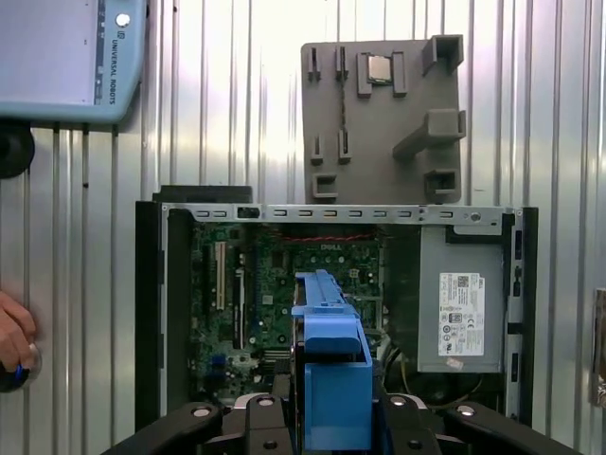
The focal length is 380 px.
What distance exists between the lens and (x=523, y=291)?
0.338 meters

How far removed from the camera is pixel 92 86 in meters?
0.472

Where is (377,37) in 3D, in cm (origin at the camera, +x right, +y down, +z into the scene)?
(10.3, -26.2, 50.4)

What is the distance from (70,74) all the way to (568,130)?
2.174ft

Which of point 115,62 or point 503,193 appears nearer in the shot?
point 115,62

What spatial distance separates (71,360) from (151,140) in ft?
1.051

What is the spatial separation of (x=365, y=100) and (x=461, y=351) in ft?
1.076

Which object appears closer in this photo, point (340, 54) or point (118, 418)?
point (340, 54)

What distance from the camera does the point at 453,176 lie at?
463 mm

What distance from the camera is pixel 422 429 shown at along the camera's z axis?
0.316 ft

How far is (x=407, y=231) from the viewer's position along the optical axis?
38.6 cm

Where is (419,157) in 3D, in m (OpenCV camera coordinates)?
(0.158, -0.098, 0.498)

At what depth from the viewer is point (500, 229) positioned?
335 mm

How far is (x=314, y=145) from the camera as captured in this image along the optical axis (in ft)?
1.568

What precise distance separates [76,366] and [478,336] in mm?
508

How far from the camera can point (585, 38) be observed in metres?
0.506

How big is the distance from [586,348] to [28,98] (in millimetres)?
813

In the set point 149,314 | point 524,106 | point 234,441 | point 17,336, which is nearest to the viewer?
point 234,441

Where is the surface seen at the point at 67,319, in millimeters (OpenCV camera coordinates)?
(-319, 120, 509)

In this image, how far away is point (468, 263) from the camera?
348mm

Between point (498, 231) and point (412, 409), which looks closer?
point (412, 409)

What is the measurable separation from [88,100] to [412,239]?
1.410ft

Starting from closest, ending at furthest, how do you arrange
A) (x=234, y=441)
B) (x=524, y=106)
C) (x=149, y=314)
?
(x=234, y=441), (x=149, y=314), (x=524, y=106)
